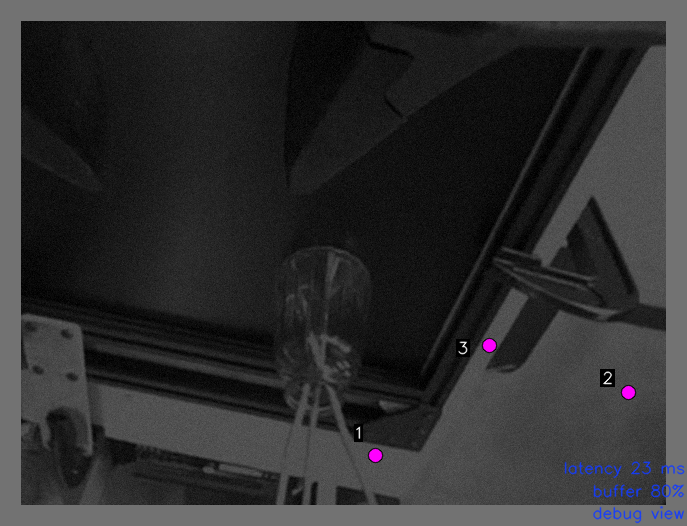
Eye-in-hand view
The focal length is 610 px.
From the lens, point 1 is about 23 inches away.
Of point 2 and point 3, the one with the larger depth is point 2.
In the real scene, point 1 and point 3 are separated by 7 inches, point to point.
